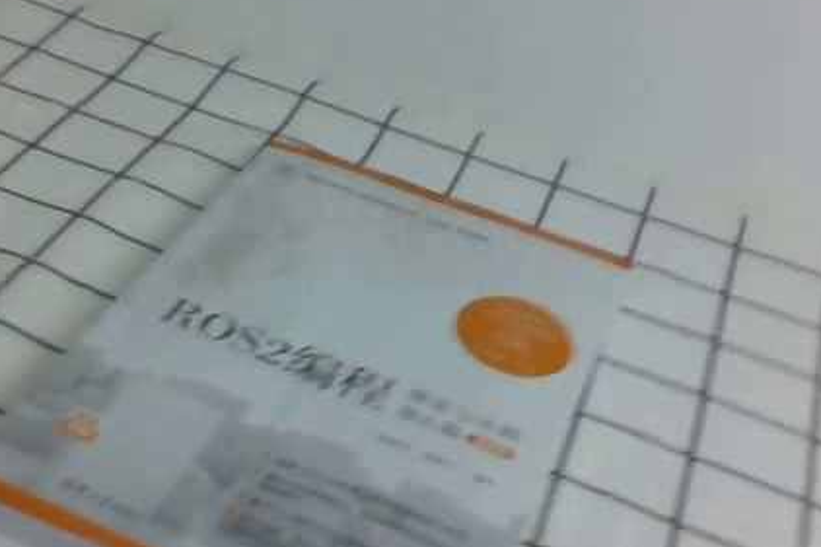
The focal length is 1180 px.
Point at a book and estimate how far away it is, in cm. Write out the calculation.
Pixel: (294, 446)
Edges: (119, 301), (537, 505)
Span in pixels = √((537 − 119)² + (505 − 301)²) = 465 px
True span ≈ 18.5 cm
Distance from the camera = focal length × true span ÷ span in pixels = 1180 × 18.5 ÷ 465 = 46.9 cm
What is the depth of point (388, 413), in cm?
45.6
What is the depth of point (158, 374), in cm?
45.5
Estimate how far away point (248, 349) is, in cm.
47.3
